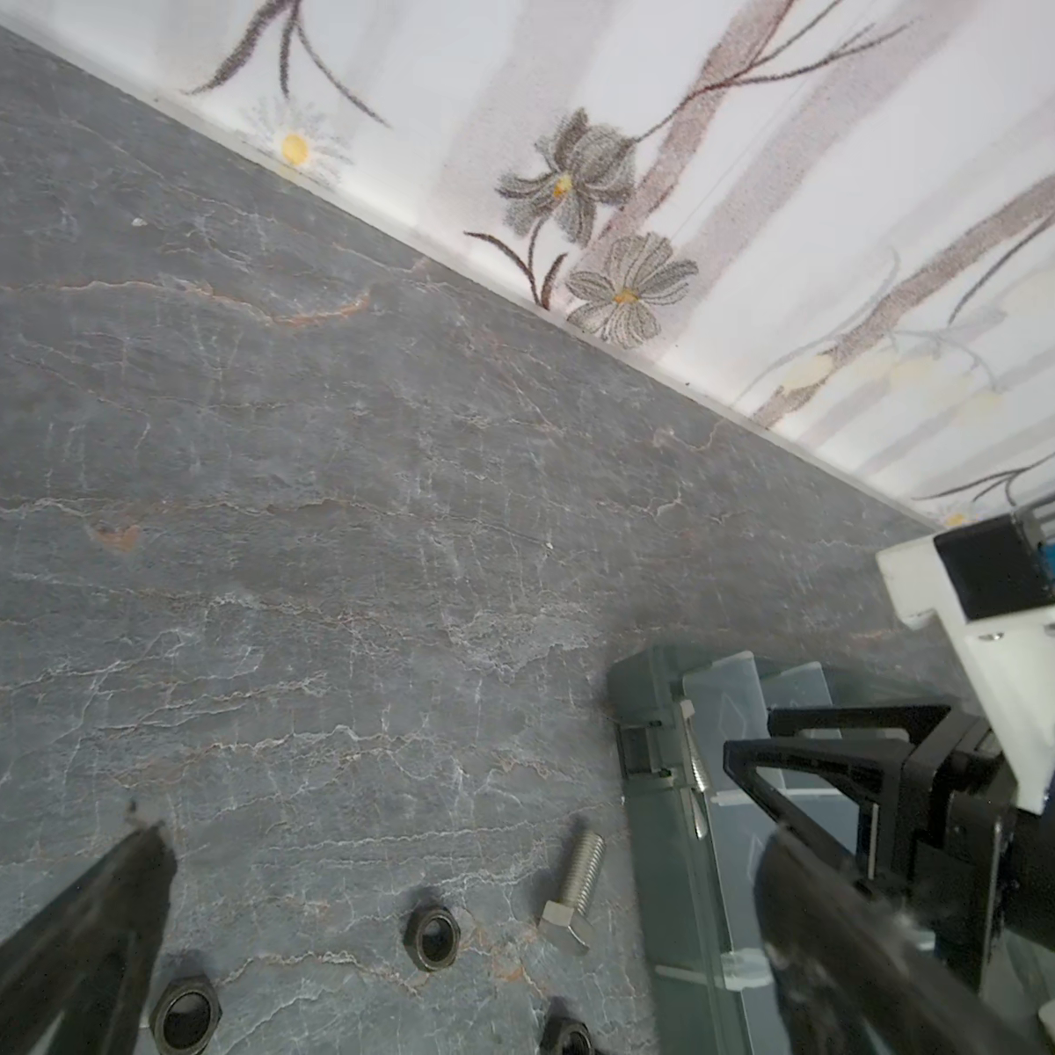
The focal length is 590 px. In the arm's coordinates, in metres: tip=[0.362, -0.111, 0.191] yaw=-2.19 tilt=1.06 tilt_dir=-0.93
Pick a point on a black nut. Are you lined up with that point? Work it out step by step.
Black nut: at (186, 1008)
Where the gripper would land, going straight down: (236, 865)
Error right in the picture ≈ -0.010 m
Error up in the picture ≈ -0.041 m
Picture right, in the arm's axes = (cos(yaw), sin(yaw)) = (cos(-2.19), sin(-2.19)) = (-0.580, -0.814)
Picture up, in the arm's axes = (-sin(yaw), cos(yaw)) = (0.814, -0.580)
Move = error right × picture right + error up × picture up = -0.010 × (-0.580, -0.814) + (-0.041) × (0.814, -0.580) = (-0.028, 0.032) m
New position = tip + move = (0.362, -0.111) + (-0.028, 0.032) = (0.334, -0.079) m
Length of the move = √((-0.028)² + 0.032²) = 0.043 m
Lined up (within 0.02 m)? 0.043 ≥ 0.02, so no
